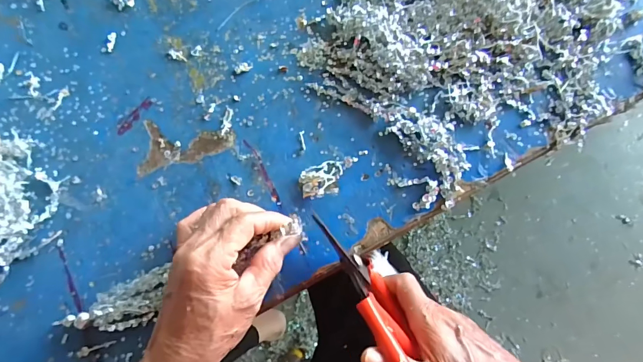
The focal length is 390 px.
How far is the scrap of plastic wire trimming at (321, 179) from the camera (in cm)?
32.8
